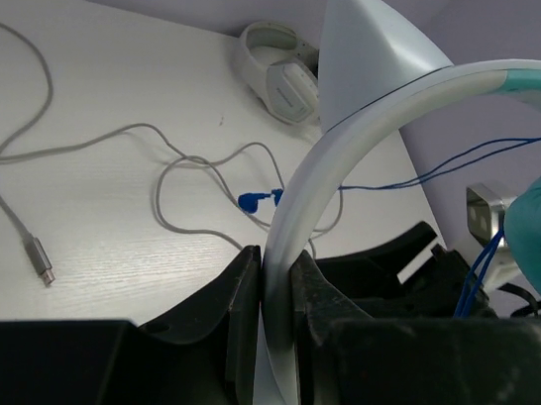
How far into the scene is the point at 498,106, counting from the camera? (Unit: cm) That's 70.5 centimetres.
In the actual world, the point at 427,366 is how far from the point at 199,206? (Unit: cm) Roughly 50.8 centimetres in a straight line.
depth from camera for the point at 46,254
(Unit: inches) 15.6 inches from the camera.
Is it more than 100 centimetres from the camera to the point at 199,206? Nope
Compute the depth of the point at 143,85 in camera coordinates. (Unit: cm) 56.1 centimetres.
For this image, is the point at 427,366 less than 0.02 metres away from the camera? Nope
